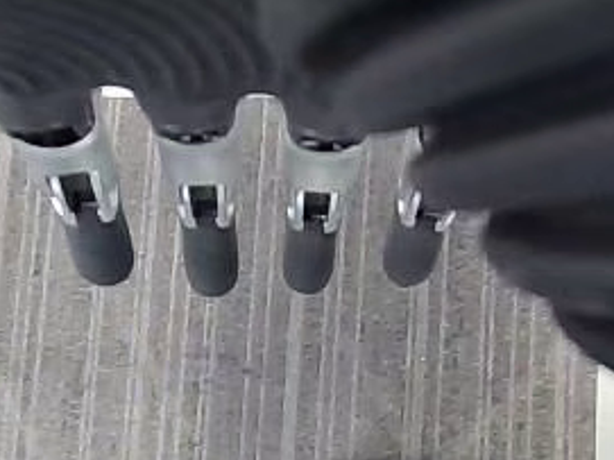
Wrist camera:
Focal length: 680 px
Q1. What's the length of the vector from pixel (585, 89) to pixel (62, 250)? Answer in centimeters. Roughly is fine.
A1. 63

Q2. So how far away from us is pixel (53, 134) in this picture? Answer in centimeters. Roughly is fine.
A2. 12

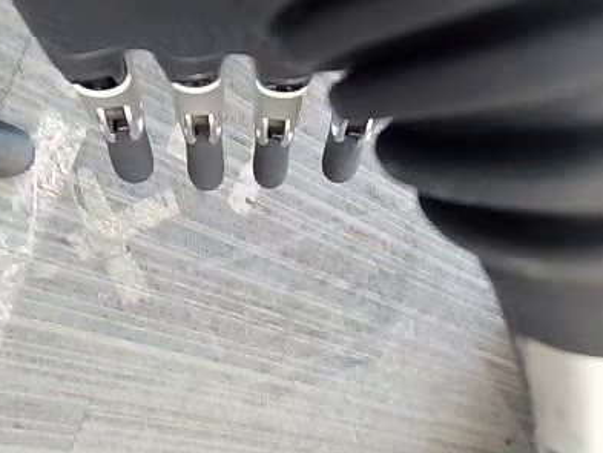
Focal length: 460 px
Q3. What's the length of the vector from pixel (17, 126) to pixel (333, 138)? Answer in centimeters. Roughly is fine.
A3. 59

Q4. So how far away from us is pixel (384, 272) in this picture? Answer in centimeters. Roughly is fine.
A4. 98

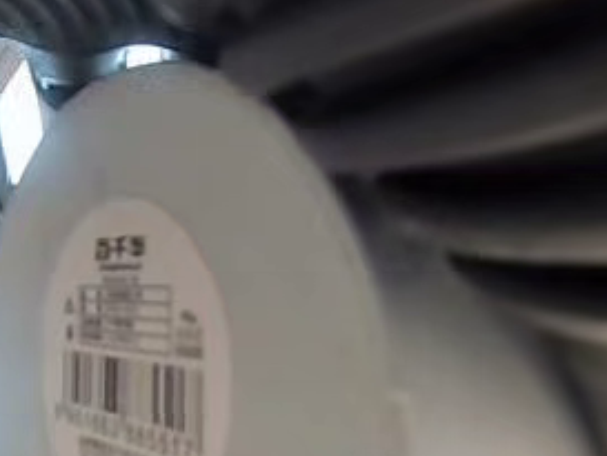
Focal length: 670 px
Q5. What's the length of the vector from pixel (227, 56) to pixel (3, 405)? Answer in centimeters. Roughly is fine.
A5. 7

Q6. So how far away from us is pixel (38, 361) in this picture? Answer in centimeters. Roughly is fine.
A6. 9

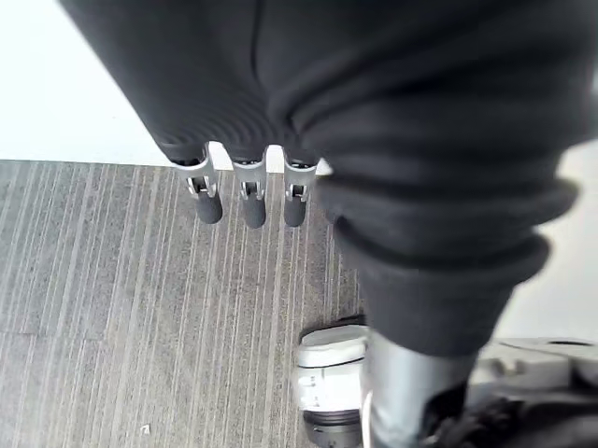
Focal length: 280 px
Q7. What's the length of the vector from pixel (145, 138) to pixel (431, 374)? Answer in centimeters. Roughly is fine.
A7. 66

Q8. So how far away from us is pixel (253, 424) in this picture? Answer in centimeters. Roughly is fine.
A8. 52

